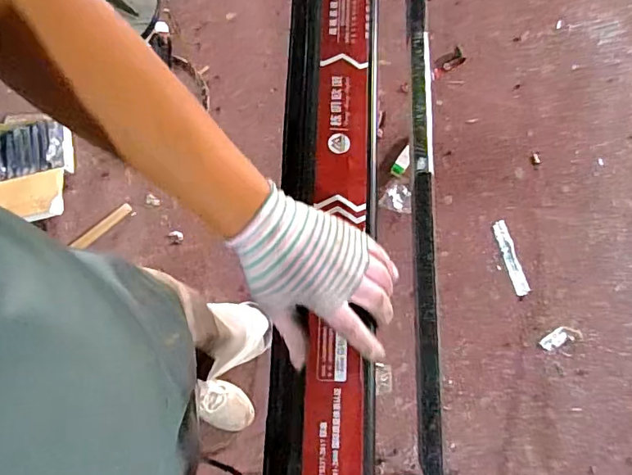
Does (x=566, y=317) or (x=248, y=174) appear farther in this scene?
(x=566, y=317)

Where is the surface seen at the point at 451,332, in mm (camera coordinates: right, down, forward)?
(392, 274, 1408)

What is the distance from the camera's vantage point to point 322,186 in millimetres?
489

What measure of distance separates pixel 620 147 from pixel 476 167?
498mm

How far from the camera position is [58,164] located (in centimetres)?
145.5

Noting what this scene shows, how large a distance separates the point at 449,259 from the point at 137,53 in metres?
1.268

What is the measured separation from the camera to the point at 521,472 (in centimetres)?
135.6

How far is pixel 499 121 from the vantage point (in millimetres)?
1639

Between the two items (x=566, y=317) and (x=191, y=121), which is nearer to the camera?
(x=191, y=121)

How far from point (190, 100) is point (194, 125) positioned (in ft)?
0.062

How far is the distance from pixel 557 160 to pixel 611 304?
1.581 ft

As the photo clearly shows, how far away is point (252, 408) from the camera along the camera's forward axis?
1.321 metres

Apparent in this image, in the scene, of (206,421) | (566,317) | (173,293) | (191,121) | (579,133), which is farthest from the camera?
(579,133)

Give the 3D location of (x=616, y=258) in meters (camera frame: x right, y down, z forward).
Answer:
(0.946, 0.066, 1.530)

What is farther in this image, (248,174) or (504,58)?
(504,58)

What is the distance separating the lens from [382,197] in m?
1.508

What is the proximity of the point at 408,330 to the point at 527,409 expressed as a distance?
1.312 feet

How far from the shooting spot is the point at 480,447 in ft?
4.485

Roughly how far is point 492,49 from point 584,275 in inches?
32.97

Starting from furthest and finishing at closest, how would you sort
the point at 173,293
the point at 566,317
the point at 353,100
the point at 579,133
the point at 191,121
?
the point at 579,133
the point at 566,317
the point at 173,293
the point at 353,100
the point at 191,121

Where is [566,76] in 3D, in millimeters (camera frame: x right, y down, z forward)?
(871, -560, 1696)

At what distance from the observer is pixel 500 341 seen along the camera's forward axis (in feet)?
4.691

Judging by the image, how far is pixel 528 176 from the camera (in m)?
1.574
